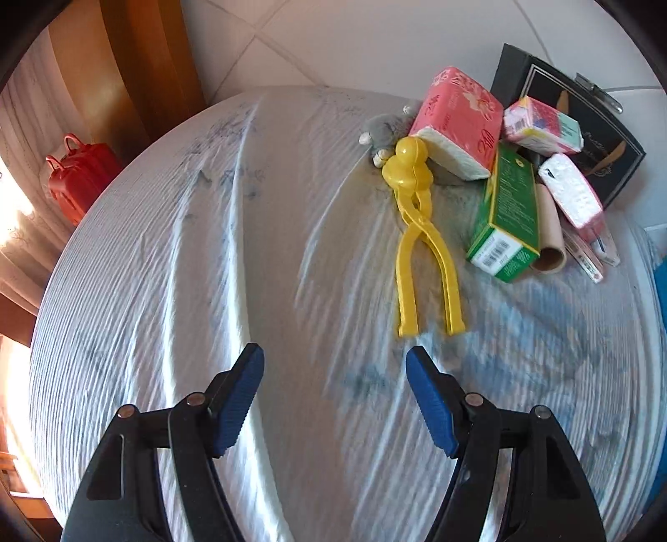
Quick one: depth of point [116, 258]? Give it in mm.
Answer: 210 mm.
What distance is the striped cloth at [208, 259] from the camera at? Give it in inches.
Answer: 8 in.
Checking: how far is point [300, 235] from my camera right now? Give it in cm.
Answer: 21 cm.
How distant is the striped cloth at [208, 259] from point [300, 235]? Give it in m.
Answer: 0.08 m.
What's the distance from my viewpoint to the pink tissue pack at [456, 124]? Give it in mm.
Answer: 186 mm.
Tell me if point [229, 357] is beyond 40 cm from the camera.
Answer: No.
